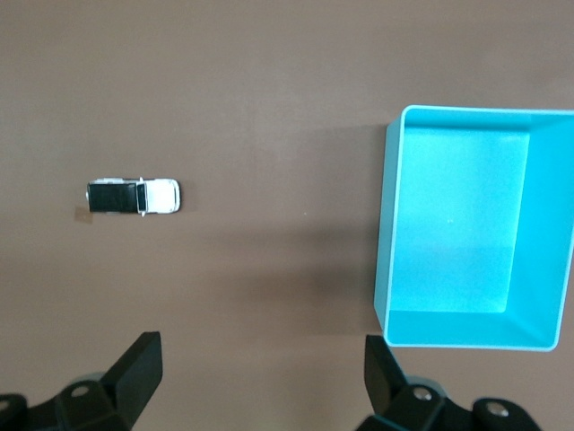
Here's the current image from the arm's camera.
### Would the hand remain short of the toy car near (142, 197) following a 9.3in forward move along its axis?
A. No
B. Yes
B. Yes

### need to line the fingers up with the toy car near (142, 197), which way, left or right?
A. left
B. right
A. left

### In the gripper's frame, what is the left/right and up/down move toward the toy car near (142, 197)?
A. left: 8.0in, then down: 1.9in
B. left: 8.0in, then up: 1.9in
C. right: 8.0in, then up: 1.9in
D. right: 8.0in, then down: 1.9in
B. left: 8.0in, then up: 1.9in

